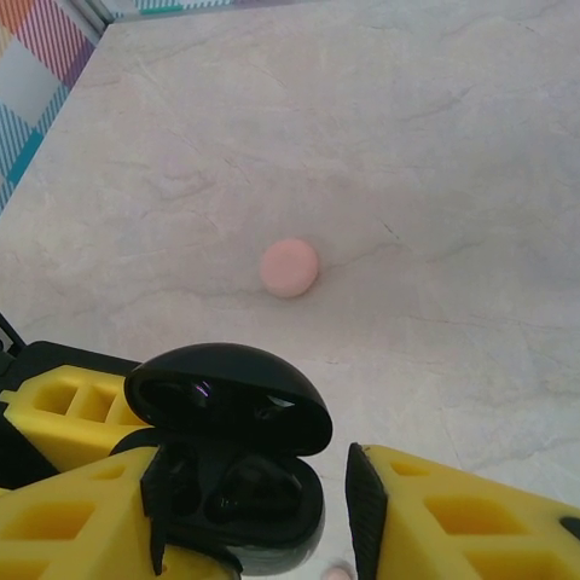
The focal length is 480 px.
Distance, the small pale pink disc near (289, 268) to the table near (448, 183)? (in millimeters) That's roughly 141 mm.
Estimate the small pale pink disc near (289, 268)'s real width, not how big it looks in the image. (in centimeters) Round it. It's about 5 cm across.
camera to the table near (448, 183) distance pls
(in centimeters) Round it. It's roughly 37 cm from the lens.
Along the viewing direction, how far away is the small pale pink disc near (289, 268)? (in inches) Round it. Looks like 15 in.
